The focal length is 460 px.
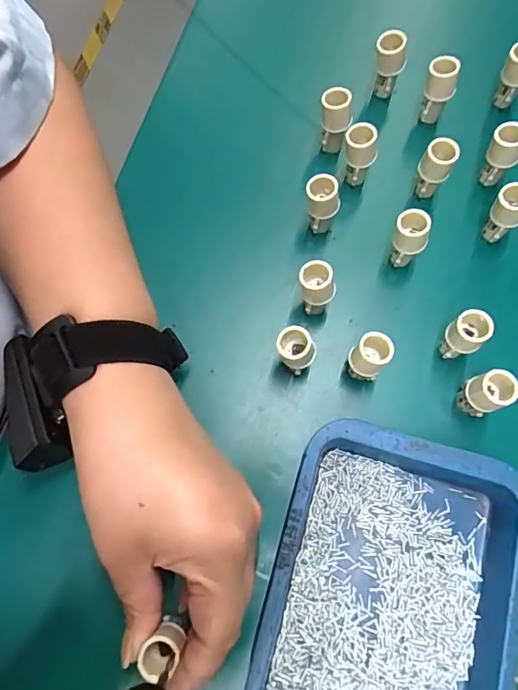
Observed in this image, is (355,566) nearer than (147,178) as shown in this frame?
Yes

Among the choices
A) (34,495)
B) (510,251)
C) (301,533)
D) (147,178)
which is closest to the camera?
(301,533)

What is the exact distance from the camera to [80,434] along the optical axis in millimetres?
210

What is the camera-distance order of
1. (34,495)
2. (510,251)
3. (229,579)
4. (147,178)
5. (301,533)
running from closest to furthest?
(229,579) < (301,533) < (34,495) < (510,251) < (147,178)

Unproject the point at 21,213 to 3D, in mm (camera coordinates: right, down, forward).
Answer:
(-118, -65, 229)

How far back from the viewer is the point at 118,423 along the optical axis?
0.21 metres

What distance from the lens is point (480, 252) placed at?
1.010 feet

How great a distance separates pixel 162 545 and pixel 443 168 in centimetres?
26.0

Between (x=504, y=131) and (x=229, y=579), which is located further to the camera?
(x=504, y=131)

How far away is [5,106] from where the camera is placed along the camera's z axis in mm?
216

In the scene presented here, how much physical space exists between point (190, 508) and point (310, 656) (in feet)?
0.36

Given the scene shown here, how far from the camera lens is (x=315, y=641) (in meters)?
0.24

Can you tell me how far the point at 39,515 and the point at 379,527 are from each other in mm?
197

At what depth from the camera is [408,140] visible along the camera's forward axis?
34.8 cm

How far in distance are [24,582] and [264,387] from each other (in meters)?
0.18

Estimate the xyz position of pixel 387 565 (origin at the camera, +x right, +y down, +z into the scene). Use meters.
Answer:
(0.069, 0.118, 0.249)

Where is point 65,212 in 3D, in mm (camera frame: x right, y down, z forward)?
(-98, -67, 235)

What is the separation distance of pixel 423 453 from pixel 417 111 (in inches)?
9.35

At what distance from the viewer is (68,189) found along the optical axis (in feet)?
0.79

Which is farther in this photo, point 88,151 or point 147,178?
point 147,178

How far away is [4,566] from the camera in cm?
26.9

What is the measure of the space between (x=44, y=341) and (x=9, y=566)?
146mm

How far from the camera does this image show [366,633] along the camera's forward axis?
240mm
